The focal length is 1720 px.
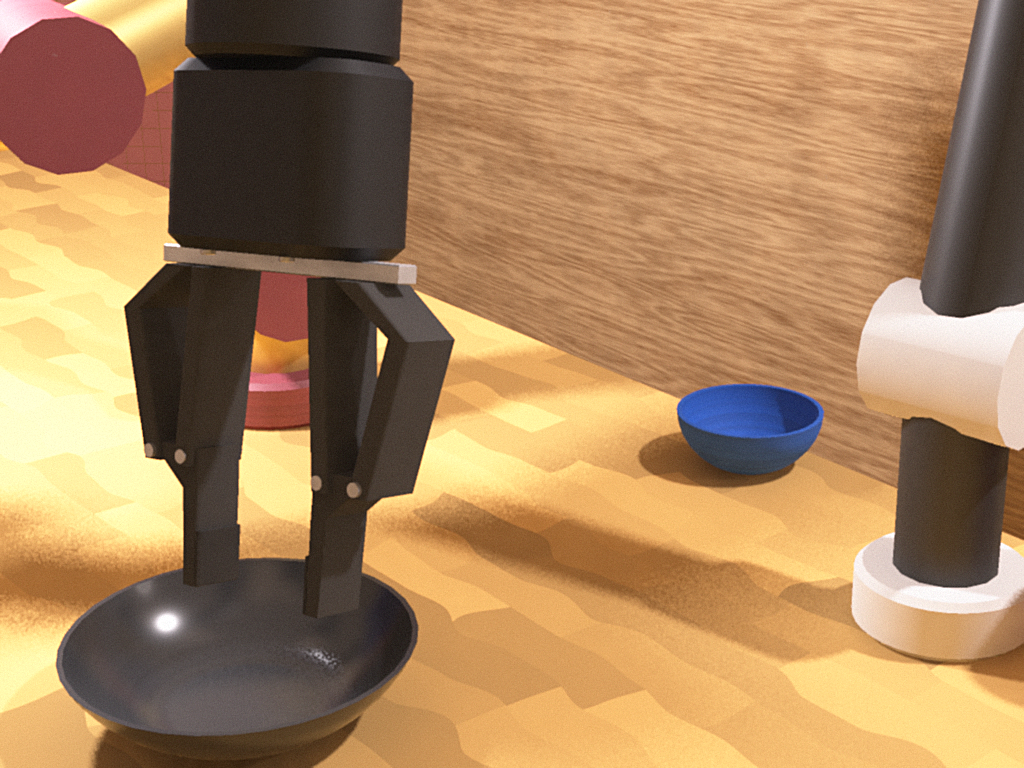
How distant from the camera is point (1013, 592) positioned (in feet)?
2.952

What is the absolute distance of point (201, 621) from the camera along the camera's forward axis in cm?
92.2

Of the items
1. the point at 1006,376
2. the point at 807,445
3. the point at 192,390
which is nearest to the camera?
the point at 192,390

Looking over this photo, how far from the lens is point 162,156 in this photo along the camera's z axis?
360.1 centimetres

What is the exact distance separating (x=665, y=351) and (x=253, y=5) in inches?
53.12

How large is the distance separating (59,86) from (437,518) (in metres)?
0.347

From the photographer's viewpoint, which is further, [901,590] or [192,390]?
[901,590]

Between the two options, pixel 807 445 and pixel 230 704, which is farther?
pixel 807 445

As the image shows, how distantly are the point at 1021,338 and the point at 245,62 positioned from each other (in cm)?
46.6

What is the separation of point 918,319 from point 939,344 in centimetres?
1.9

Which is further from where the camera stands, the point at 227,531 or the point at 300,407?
the point at 300,407

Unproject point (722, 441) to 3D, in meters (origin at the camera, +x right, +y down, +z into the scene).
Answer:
(0.135, 0.037, 1.102)

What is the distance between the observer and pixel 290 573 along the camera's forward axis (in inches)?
36.79

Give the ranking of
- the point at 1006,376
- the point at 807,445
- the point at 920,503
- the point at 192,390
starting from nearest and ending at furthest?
the point at 192,390
the point at 1006,376
the point at 920,503
the point at 807,445

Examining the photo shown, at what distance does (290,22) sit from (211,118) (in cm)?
4.5

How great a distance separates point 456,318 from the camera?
1.447 meters

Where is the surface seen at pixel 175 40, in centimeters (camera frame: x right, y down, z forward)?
(-20.0, -20.5, 102.3)

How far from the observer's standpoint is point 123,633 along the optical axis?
0.896 metres

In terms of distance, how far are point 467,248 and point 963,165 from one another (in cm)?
126.2

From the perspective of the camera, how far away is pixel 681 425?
113.1 centimetres

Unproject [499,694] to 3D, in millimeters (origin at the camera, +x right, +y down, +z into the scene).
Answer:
(-6, 159, 881)

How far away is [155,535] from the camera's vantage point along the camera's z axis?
1064mm

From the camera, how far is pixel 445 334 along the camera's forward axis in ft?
1.707
